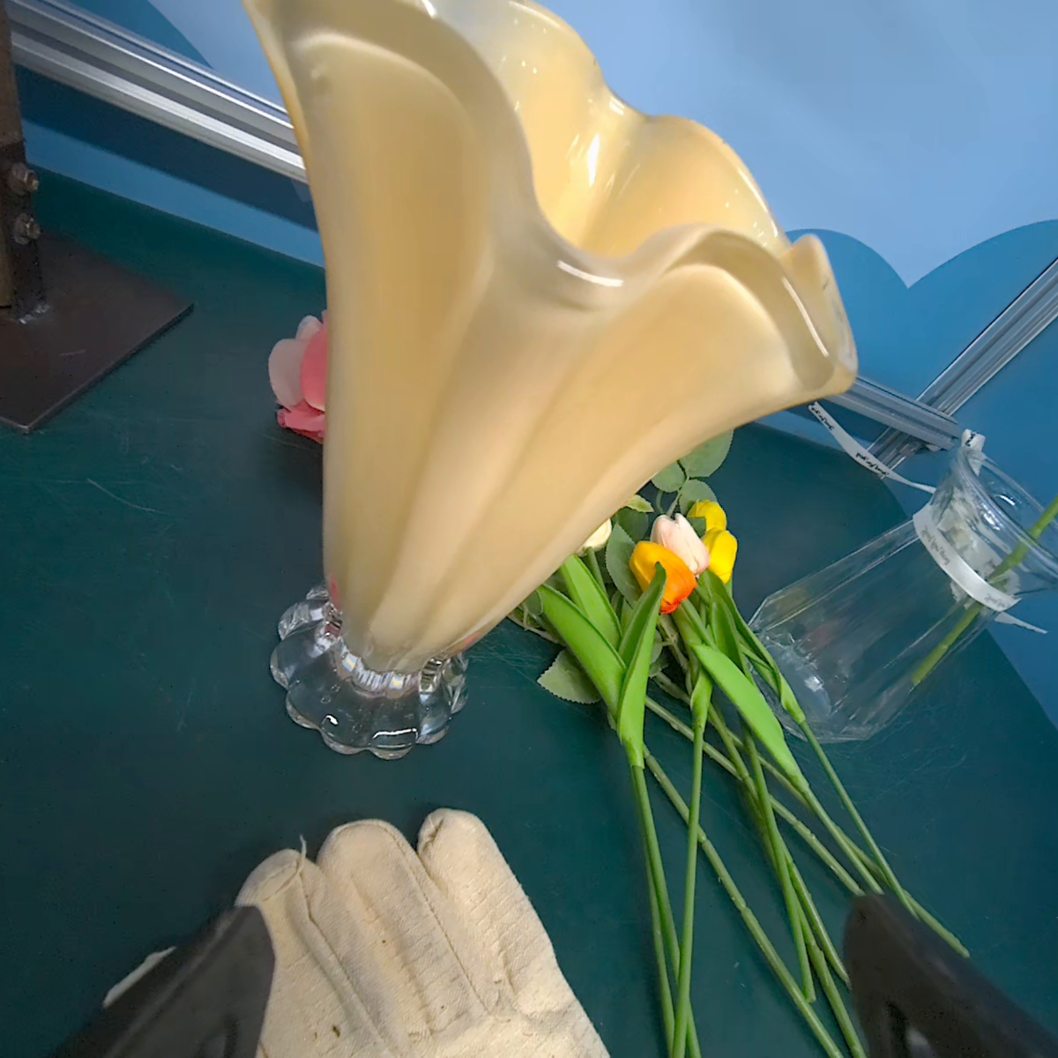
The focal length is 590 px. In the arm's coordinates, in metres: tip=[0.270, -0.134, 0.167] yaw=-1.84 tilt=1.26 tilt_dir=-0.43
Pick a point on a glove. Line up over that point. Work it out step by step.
Glove: pixel (415, 953)
Where the gripper would land: (352, 1028)
Error right in the image ~ 0.017 m
Error up in the image ~ 0.021 m
Image right, in the arm's axes = (cos(yaw), sin(yaw)) = (cos(-1.84), sin(-1.84)) = (-0.266, -0.964)
Image up, in the arm's axes = (-sin(yaw), cos(yaw)) = (0.964, -0.266)
Move = error right * image right + error up * image up = 0.017 * (-0.266, -0.964) + 0.021 * (0.964, -0.266) = (0.016, -0.022) m
New position = tip + move = (0.270, -0.134) + (0.016, -0.022) = (0.286, -0.156) m
Distance to move = sqrt(0.016**2 + (-0.022)**2) = 0.027 m
Lined up before the move (within 0.02 m)? 0.027 >= 0.02, so no
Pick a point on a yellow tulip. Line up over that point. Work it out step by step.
Yellow tulip: pixel (721, 541)
Where the gripper would land: (352, 1028)
Error right in the image ~ 0.179 m
Error up in the image ~ 0.257 m
Image right, in the arm's axes = (cos(yaw), sin(yaw)) = (cos(-1.84), sin(-1.84)) = (-0.266, -0.964)
Image up, in the arm's axes = (-sin(yaw), cos(yaw)) = (0.964, -0.266)
Move = error right * image right + error up * image up = 0.179 * (-0.266, -0.964) + 0.257 * (0.964, -0.266) = (0.200, -0.241) m
New position = tip + move = (0.270, -0.134) + (0.200, -0.241) = (0.470, -0.375) m
Distance to move = sqrt(0.200**2 + (-0.241)**2) = 0.313 m
Lined up before the move (within 0.02 m)? 0.313 >= 0.02, so no
